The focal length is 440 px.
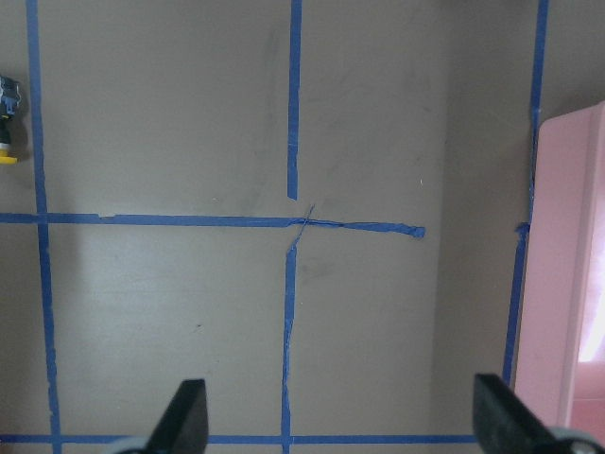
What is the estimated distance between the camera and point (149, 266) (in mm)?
441

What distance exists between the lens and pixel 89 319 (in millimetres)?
448

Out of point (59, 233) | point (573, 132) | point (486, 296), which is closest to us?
point (573, 132)

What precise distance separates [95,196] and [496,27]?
0.420 meters

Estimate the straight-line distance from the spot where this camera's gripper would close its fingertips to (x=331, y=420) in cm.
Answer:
35.0

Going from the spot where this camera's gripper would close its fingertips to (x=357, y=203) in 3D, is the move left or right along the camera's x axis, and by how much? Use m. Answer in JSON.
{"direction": "right", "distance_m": 0.042}

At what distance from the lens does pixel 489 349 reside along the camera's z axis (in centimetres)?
47.0

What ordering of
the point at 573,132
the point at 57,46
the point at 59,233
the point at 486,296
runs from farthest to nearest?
the point at 486,296, the point at 59,233, the point at 57,46, the point at 573,132

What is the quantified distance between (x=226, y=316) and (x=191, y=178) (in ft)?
0.475

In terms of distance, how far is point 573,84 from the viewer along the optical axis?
0.431m

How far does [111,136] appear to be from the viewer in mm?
420

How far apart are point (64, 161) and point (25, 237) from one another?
0.087 metres

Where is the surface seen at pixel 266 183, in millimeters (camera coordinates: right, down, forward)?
(-38, -43, 433)

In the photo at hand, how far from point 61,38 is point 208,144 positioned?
0.163 metres

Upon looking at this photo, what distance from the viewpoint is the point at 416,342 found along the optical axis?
46.6 cm

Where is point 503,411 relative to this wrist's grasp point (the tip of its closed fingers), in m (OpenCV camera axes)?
(0.044, -0.006, -0.037)

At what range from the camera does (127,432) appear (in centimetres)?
46.9

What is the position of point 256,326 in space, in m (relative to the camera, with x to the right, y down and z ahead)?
(-0.050, 0.103, 0.456)

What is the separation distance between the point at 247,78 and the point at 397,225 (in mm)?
205

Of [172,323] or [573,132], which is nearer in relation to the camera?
[573,132]

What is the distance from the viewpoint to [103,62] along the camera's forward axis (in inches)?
16.11

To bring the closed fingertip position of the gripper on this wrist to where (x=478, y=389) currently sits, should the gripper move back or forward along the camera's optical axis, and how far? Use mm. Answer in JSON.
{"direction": "back", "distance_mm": 20}

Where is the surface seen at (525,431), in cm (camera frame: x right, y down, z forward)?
(5.6, 5.2, 11.1)

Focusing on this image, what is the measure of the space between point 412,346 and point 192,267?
244 millimetres

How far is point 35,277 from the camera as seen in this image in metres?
0.439

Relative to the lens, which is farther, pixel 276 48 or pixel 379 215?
pixel 379 215
